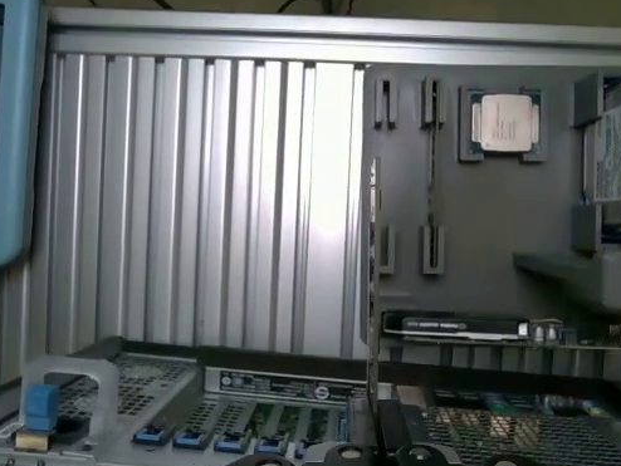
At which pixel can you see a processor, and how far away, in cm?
(505, 124), 35.4 cm

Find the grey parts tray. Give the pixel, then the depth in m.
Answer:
(474, 235), 0.370 m

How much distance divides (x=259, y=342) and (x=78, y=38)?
281mm

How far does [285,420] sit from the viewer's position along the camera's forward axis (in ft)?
1.063

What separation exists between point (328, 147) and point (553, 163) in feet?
0.564

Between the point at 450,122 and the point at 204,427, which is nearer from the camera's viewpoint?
the point at 204,427

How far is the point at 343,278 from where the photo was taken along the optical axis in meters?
0.388

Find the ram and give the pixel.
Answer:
[372,287]

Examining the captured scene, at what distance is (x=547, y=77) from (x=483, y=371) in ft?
0.754

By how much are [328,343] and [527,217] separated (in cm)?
18.0

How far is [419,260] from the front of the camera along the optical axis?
0.371 m

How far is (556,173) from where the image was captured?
1.193 ft

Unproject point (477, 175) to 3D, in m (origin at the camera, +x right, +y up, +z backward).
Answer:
(0.126, 0.044, -0.369)

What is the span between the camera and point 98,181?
40.2 centimetres

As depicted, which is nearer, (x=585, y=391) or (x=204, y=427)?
(x=204, y=427)

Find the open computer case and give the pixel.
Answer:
[247, 405]

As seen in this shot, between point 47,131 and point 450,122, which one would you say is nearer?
point 450,122

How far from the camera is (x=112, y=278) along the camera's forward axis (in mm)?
402

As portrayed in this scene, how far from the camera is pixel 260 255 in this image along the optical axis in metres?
0.393

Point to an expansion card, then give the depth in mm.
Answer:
(487, 328), 300 mm

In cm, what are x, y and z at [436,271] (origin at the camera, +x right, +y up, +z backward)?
(9.2, -2.8, -35.4)

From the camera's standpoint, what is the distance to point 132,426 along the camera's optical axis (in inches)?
10.55
